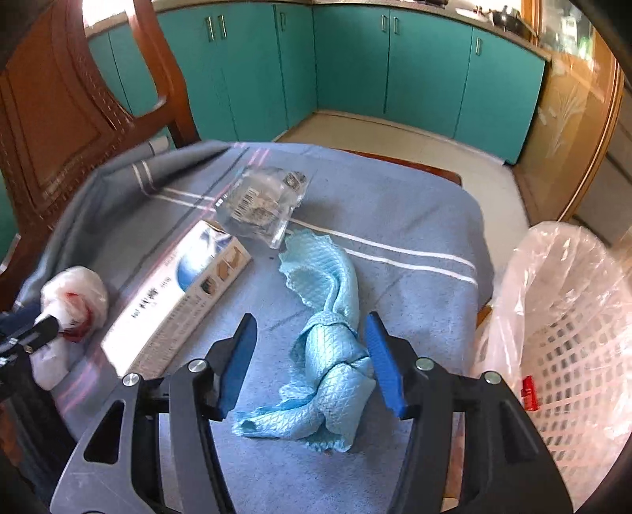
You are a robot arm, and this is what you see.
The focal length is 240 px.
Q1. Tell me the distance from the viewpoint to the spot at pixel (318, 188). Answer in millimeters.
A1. Roughly 223 millimeters

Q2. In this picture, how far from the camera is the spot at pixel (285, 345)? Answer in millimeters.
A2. Roughly 141 millimeters

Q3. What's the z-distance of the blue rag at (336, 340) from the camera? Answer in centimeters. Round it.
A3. Roughly 12 centimeters

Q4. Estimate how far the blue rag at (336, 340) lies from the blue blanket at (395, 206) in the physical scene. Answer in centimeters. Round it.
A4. Roughly 13 centimeters

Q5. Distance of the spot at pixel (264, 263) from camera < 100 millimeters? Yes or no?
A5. No

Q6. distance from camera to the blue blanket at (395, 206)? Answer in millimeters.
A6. Roughly 198 millimeters

